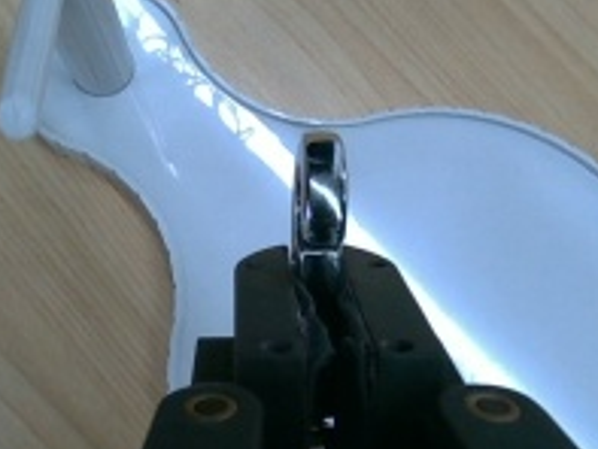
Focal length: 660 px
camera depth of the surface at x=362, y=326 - 86 millimetres
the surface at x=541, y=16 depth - 238 millimetres
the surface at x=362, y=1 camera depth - 233 millimetres
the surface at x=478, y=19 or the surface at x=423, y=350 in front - the surface at x=423, y=350
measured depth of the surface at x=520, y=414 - 72 millimetres
